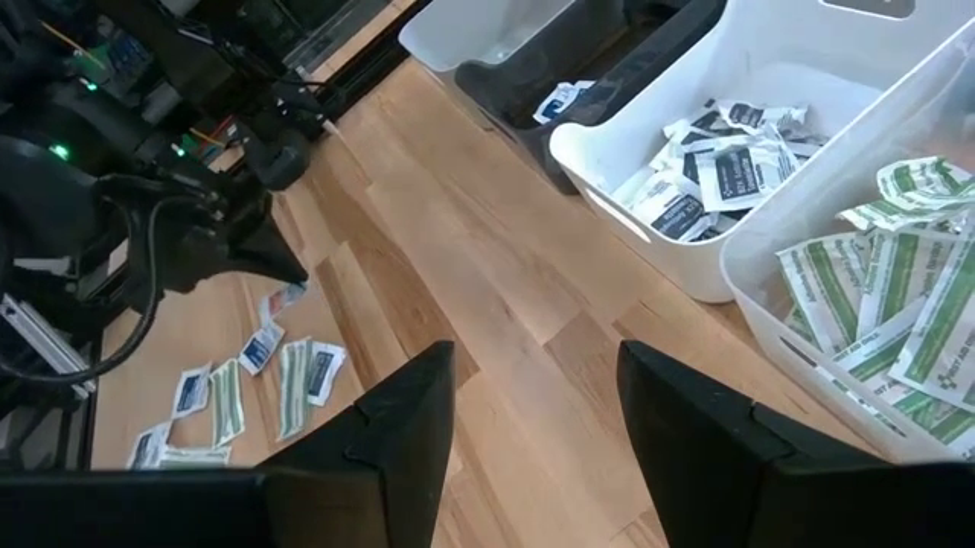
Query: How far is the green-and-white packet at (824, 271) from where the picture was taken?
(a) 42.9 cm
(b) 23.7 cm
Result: b
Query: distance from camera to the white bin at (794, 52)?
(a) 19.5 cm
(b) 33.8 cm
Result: b
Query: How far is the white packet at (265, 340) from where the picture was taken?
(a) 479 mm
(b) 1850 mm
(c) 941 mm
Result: a
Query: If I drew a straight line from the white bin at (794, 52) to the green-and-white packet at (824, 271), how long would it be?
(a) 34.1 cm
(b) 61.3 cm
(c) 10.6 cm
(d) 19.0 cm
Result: d
